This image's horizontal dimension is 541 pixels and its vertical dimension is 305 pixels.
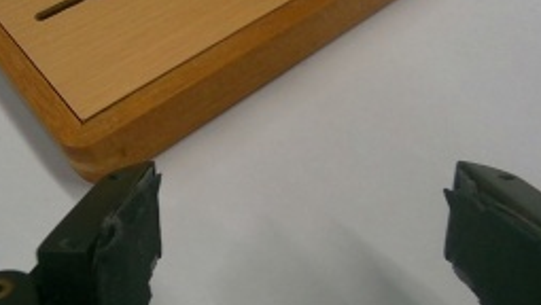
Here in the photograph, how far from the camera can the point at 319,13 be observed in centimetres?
16.1

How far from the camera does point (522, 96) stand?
16.2 cm

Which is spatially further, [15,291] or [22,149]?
[22,149]

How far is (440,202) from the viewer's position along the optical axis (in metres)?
0.138

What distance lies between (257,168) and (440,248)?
0.059 meters

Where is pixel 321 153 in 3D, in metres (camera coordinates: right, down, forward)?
(0.016, 0.000, 0.150)

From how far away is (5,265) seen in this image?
12.9 centimetres

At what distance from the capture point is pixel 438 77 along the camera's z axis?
0.168m

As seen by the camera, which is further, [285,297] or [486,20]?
[486,20]

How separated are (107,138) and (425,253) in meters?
0.095

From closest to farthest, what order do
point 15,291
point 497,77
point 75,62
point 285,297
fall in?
point 15,291, point 285,297, point 75,62, point 497,77

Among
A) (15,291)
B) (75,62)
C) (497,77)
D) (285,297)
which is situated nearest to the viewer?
(15,291)

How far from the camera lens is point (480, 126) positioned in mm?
155

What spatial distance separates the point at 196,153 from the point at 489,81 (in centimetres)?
10.7

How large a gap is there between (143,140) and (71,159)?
0.021 meters

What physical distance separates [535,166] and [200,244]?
0.349 feet

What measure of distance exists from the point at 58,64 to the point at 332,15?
94mm

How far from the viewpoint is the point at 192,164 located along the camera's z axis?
0.149m

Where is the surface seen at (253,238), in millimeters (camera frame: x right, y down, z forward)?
(-5, 25, 133)

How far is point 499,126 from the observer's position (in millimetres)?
155

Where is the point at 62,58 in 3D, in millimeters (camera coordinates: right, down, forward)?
(-65, -30, 145)

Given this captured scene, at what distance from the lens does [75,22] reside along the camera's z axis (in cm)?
15.5

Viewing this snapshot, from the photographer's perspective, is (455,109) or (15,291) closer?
(15,291)
